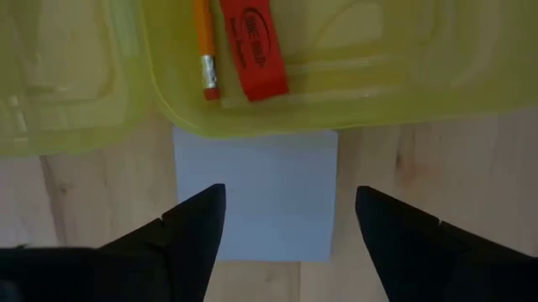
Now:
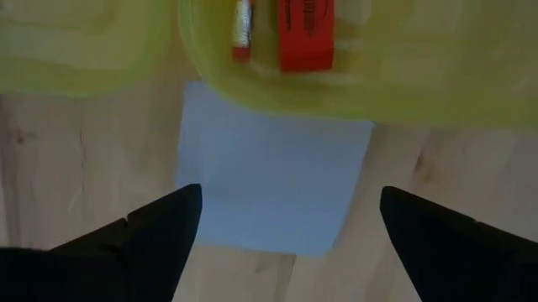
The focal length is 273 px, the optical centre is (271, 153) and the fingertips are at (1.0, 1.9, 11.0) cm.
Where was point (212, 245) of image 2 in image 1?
[224, 260]
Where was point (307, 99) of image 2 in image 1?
[273, 121]
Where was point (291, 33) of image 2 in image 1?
[247, 70]
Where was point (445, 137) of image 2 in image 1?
[419, 133]
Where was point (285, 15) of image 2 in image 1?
[239, 57]
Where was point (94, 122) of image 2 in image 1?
[112, 169]
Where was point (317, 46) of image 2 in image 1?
[270, 75]
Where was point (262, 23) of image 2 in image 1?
[227, 68]
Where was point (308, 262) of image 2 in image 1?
[313, 268]
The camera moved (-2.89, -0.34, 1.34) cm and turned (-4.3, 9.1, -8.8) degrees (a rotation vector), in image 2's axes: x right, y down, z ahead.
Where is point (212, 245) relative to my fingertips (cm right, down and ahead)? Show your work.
Same point in image 1: (224, 260)
Lens distortion: small
With the camera's turn undone = (224, 260) rotated by (4.3, -9.1, 8.8) degrees = (165, 229)
Disparity in x = 165 − 212 = -47 px
Pixels from centre = 165 − 271 = -106 px
Depth = (focal length × move right − pixels from centre × move ahead) / disparity = (273 × (-2.89) − (-106) × 1.34) / (-47) = (-788.97 − (-142.04)) / (-47) = -646.93 / (-47) = 13.8 cm
Right of the camera = (x − centre x) × depth / focal length = (212 − 271) × 13.8 / 273 = -3.0 cm
Down from the camera = (y − centre y) × depth / focal length = (245 − 153) × 13.8 / 273 = 4.7 cm
Offset = (right, down, depth) − fingertips = (-3.0, 4.7, 13.8) − (1.0, 1.9, 11.0) = (-4.0, 2.8, 2.8) cm
Between the fingers? no
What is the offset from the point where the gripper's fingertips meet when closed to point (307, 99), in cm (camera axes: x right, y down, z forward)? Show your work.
Same point in image 1: (273, 121)
Lens distortion: small
With the camera's turn undone = (273, 121) rotated by (4.3, -9.1, 8.8) degrees = (236, 97)
Disparity in x = 236 − 307 = -71 px
Pixels from centre = 236 − 271 = -35 px
Depth = (focal length × move right − pixels from centre × move ahead) / disparity = (273 × (-2.89) − (-35) × 1.34) / (-71) = (-788.97 − (-46.9)) / (-71) = -742.07 / (-71) = 10.5 cm
Right of the camera = (x − centre x) × depth / focal length = (307 − 271) × 10.5 / 273 = 1.4 cm
Down from the camera = (y − centre y) × depth / focal length = (99 − 153) × 10.5 / 273 = -2.1 cm
Offset = (right, down, depth) − fingertips = (1.4, -2.1, 10.5) − (1.0, 1.9, 11.0) = (0.4, -4.0, -0.5) cm
Between the fingers? no
